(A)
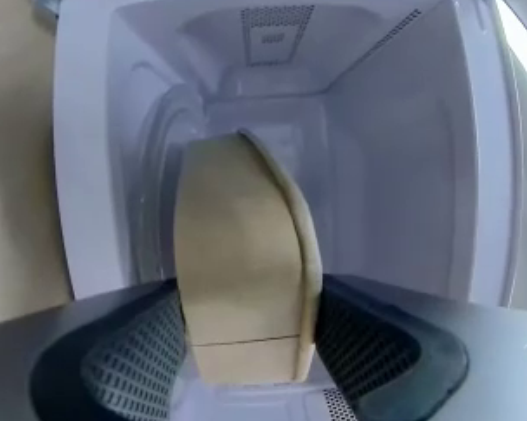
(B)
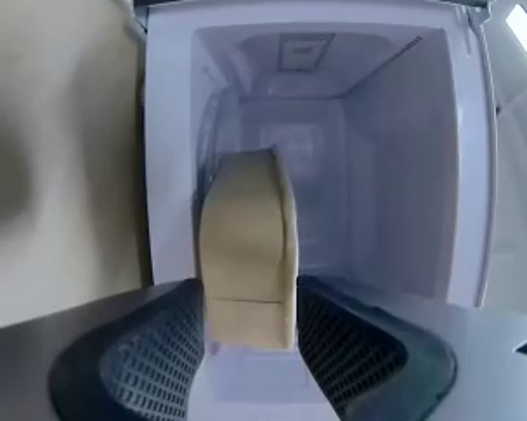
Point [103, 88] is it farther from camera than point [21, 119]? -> Yep
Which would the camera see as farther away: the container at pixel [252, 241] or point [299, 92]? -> Point [299, 92]
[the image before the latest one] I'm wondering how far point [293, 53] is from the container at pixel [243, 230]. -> 22.8 cm
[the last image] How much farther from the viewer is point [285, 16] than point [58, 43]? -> 4.9 cm
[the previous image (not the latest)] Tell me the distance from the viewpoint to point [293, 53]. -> 23.8 cm
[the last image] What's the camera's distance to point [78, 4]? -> 8.8 cm
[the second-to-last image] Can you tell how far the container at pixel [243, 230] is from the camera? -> 9.1 cm
